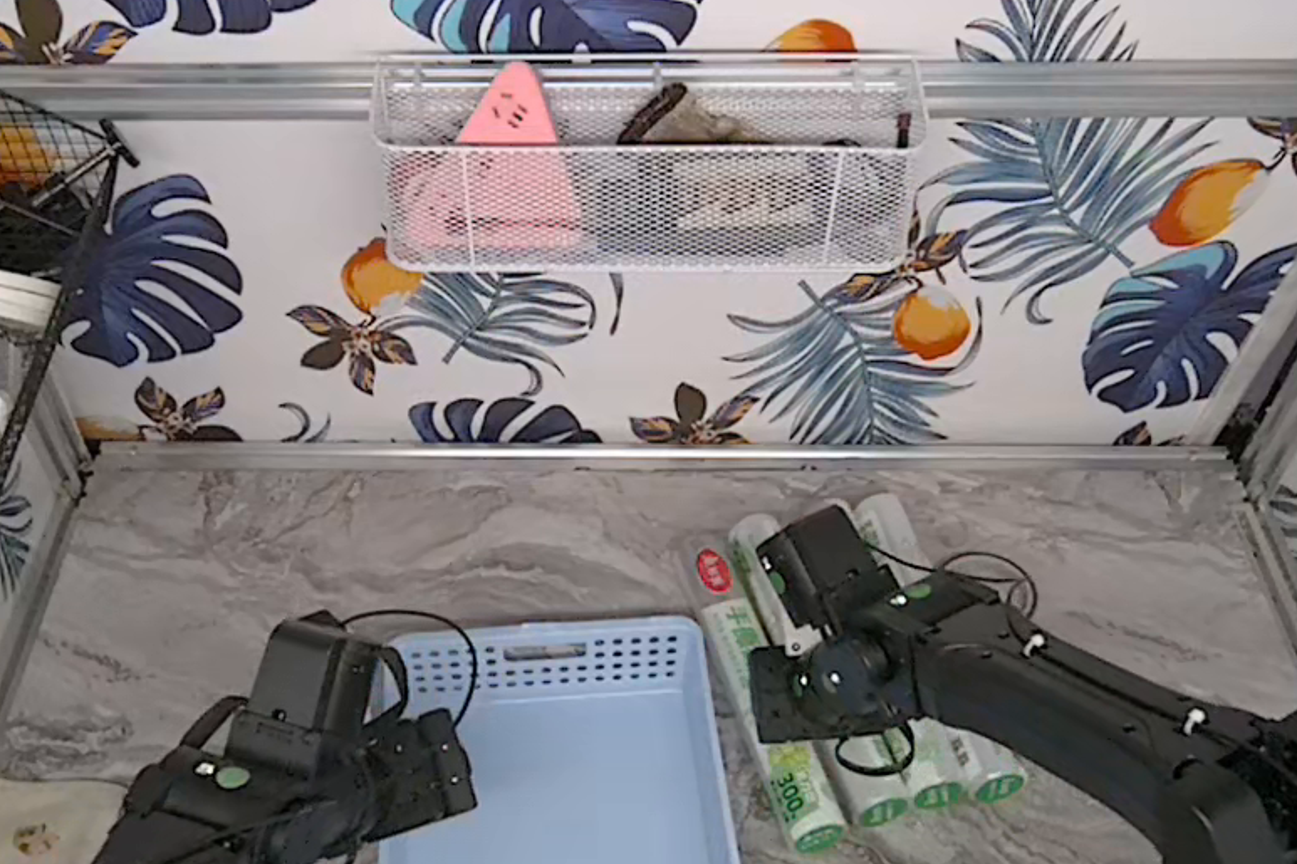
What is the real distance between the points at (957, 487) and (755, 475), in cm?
19.6
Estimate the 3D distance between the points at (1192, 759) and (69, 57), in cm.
92.5
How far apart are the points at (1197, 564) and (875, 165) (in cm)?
50.2
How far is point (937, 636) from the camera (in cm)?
67.7
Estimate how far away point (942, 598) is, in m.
0.71
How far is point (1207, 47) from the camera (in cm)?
95.9
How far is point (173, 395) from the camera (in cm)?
125.0
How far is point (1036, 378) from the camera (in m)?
1.22
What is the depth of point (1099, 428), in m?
1.28
